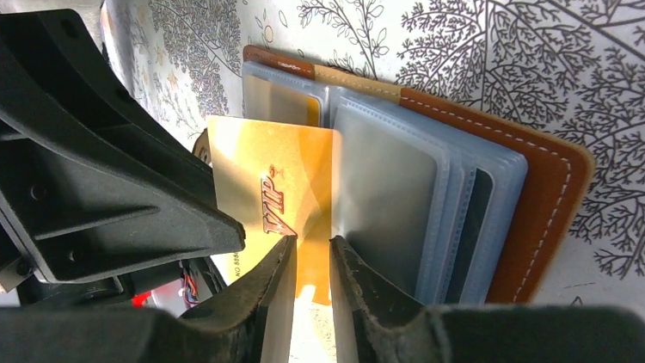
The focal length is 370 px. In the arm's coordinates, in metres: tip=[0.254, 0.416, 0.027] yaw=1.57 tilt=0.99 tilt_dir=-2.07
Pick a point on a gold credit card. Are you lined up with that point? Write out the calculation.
Gold credit card: at (272, 156)
Going straight down, the gripper lands at: (317, 239)
Gap right in the image ≈ -0.014 m
Gap up in the image ≈ 0.033 m
Image right, in the arm's axes = (cos(yaw), sin(yaw)) = (cos(1.57), sin(1.57)) = (0.001, 1.000)
Image up, in the arm's axes = (-sin(yaw), cos(yaw)) = (-1.000, 0.001)
Move = gap right · image right + gap up · image up = -0.014 · (0.001, 1.000) + 0.033 · (-1.000, 0.001) = (-0.033, -0.014) m
Target = tip + move = (0.254, 0.416) + (-0.033, -0.014) = (0.221, 0.402) m
Length of the move = √((-0.033)² + (-0.014)²) = 0.036 m
Lined up (within 0.02 m)? 0.036 ≥ 0.02, so no
